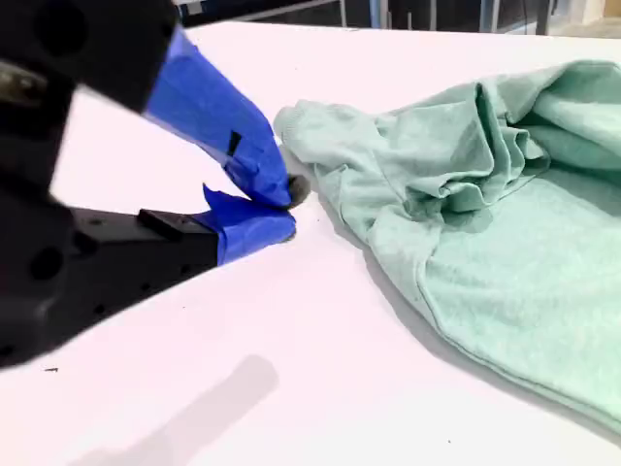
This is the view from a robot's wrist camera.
> Can you tell how far pixel <313, 281> is from the camera?
[A] 0.089 metres
[B] 0.223 metres
[C] 0.141 metres
[B]
> Distance, pixel <497, 392> to pixel <483, 308>?
[A] 0.072 metres
[B] 0.042 metres
[B]
> If I'm looking through this camera, how far away is pixel <149, 374>?
[A] 0.670 metres
[B] 0.099 metres
[C] 0.355 metres
[D] 0.188 metres
[D]
> Which one is deeper in the image, pixel <483, 308> or pixel <409, 422>?
[A] pixel <409, 422>
[B] pixel <483, 308>
[B]
